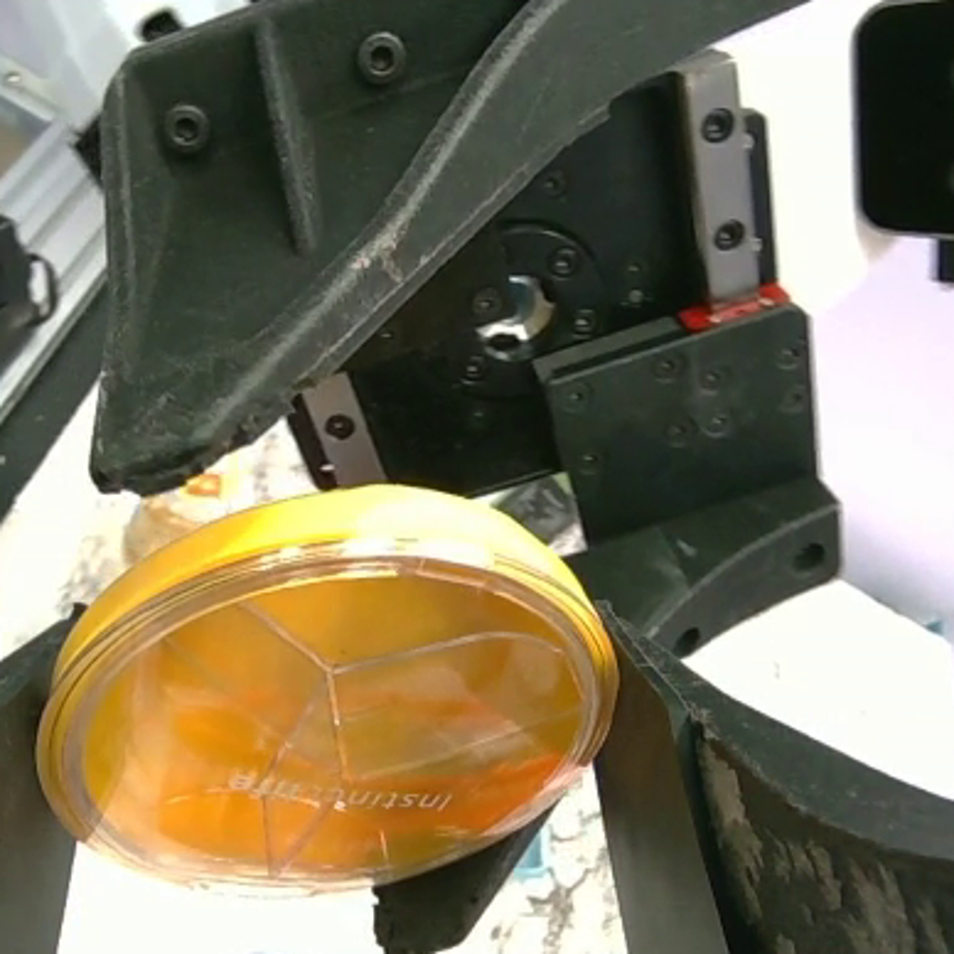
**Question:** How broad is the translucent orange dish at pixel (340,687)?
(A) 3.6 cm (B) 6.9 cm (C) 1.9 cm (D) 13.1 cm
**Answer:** B

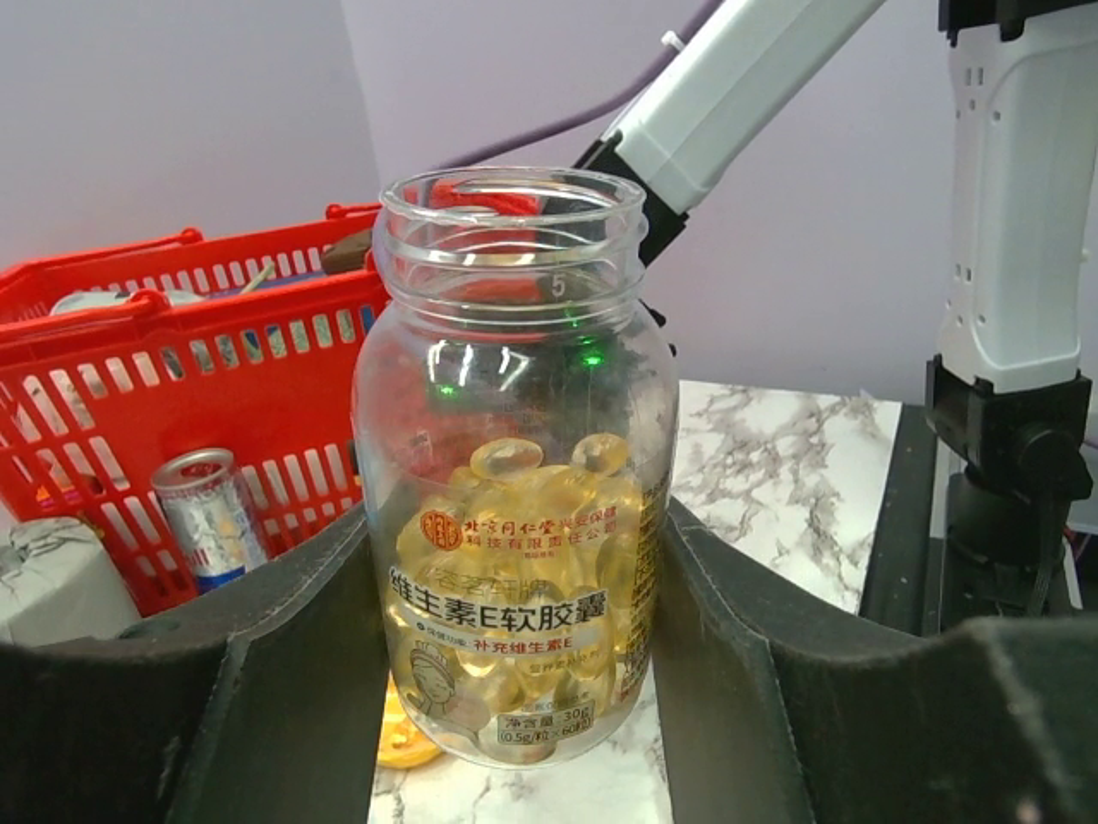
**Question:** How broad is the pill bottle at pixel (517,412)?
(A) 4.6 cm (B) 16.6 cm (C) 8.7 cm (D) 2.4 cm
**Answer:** A

